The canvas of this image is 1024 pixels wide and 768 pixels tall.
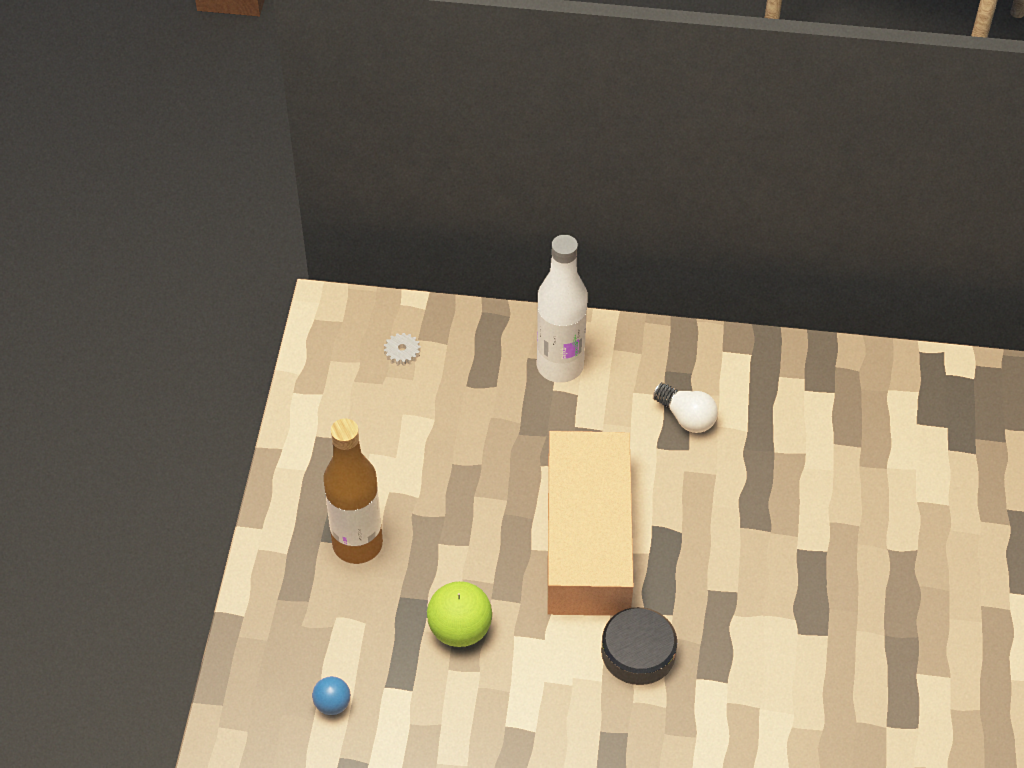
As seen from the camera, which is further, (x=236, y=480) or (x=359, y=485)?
(x=236, y=480)

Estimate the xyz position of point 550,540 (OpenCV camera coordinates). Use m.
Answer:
(0.044, 0.179, 2.233)

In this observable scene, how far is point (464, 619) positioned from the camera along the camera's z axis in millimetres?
2177

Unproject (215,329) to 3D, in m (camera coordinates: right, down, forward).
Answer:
(-0.511, -0.094, 3.360)

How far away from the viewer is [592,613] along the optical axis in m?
2.25

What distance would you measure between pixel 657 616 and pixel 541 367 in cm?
39.1

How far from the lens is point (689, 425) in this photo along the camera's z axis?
237.6 centimetres

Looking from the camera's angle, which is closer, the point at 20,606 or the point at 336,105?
the point at 336,105

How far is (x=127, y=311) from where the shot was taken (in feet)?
11.10

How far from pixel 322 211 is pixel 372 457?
14.87 inches

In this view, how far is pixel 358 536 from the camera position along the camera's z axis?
2245mm

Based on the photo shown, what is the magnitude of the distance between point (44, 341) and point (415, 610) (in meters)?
1.33

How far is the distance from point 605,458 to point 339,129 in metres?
0.54

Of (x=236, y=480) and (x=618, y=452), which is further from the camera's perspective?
(x=236, y=480)

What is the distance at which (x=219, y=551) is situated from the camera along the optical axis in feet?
10.15

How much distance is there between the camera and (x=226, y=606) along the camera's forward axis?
2257 millimetres

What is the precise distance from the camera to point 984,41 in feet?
7.25
